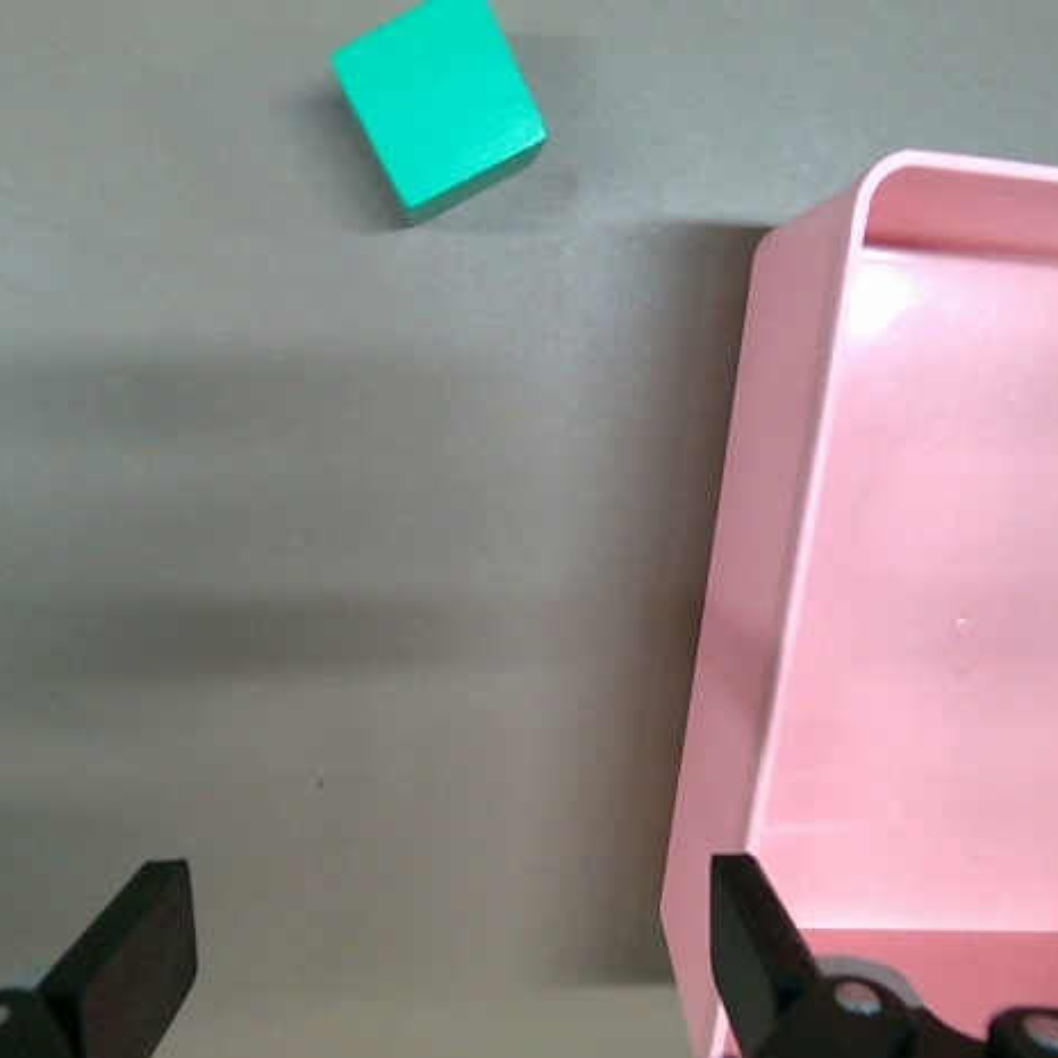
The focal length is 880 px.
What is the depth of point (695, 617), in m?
0.360
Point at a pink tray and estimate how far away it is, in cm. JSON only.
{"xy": [963, 717], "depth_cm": 38.2}
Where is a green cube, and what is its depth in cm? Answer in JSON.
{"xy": [431, 80], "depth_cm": 25.5}
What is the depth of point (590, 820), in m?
0.379
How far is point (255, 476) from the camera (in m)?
0.332
